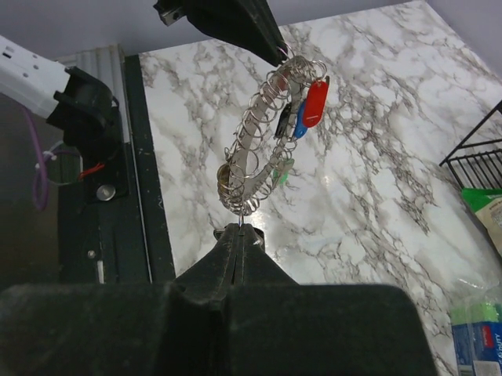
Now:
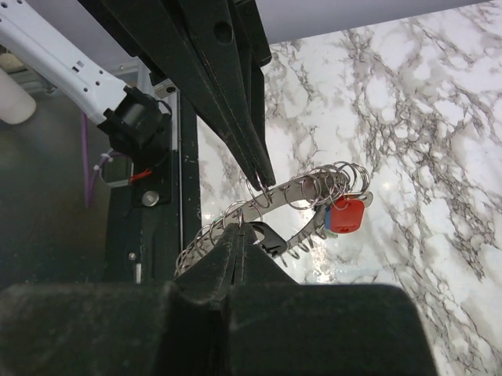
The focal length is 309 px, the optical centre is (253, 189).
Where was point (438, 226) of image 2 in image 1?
[387, 193]
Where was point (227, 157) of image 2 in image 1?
[184, 145]
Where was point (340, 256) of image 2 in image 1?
[305, 228]
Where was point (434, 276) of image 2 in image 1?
[390, 235]
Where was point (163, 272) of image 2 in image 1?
[128, 266]
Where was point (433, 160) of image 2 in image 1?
[376, 136]
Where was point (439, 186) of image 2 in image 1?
[384, 158]
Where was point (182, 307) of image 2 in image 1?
on the gripper
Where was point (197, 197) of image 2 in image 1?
[156, 187]
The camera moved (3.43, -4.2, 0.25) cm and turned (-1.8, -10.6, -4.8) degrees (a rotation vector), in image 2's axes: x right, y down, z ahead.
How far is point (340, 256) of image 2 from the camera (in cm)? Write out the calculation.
In image 1: (305, 228)
Lens distortion: small
Without the rotation = (305, 228) rotated by (1.8, 10.6, 4.8) degrees = (363, 227)
Shift in y = 227 - 256 = -29 px
Pixels from centre = 227 - 189 = 38 px
Depth = (focal length × move down - pixels from centre × move ahead) / shift = (309 × (-4.2) - 38 × 0.25) / (-29) = (-1297.8 - 9.5) / (-29) = -1307.3 / (-29) = 45.1 cm
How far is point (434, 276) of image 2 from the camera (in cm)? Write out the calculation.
In image 1: (390, 235)
Lens distortion: small
Without the rotation = (390, 235) rotated by (1.8, 10.6, 4.8) degrees = (460, 244)
Shift in y = 244 - 276 = -32 px
Pixels from centre = 244 - 189 = 55 px
Depth = (focal length × move down - pixels from centre × move ahead) / shift = (309 × (-4.2) - 55 × 0.25) / (-32) = (-1297.8 - 13.75) / (-32) = -1311.55 / (-32) = 41.0 cm
